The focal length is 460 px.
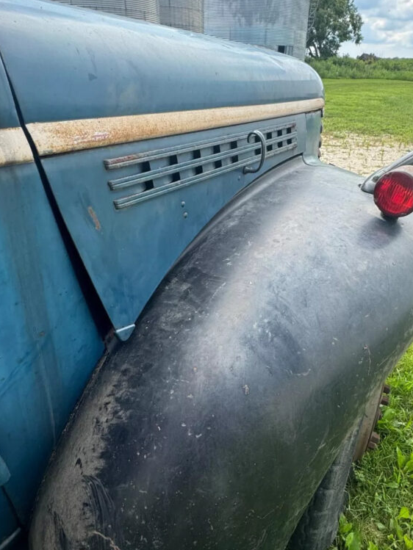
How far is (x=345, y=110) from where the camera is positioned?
14.4 meters

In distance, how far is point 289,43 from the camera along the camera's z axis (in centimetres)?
1110

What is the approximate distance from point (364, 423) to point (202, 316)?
3.73 ft

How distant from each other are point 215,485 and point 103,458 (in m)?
0.25

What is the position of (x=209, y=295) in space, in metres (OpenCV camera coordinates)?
(0.01, 0.05, 1.15)

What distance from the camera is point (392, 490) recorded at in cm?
200

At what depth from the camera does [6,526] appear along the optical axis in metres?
1.07

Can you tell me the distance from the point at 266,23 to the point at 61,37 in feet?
38.4

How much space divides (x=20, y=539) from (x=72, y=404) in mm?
345

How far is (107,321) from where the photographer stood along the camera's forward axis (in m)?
1.14

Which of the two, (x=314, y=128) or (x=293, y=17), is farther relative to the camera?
(x=293, y=17)

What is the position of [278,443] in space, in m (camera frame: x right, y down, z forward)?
(0.16, 0.38, 1.01)

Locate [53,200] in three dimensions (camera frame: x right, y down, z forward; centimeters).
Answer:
(-31, -15, 95)

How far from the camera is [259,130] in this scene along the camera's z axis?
1.74 m

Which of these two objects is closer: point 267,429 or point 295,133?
point 267,429

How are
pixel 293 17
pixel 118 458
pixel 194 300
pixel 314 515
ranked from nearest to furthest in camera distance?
pixel 118 458
pixel 194 300
pixel 314 515
pixel 293 17

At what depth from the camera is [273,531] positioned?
3.50ft

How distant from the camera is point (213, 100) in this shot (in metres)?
1.42

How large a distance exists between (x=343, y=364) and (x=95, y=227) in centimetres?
69

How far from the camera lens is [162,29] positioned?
1.46 m

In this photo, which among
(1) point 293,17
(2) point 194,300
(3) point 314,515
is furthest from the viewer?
(1) point 293,17

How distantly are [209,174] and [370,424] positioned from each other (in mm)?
1313

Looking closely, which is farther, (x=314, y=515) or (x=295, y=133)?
(x=295, y=133)
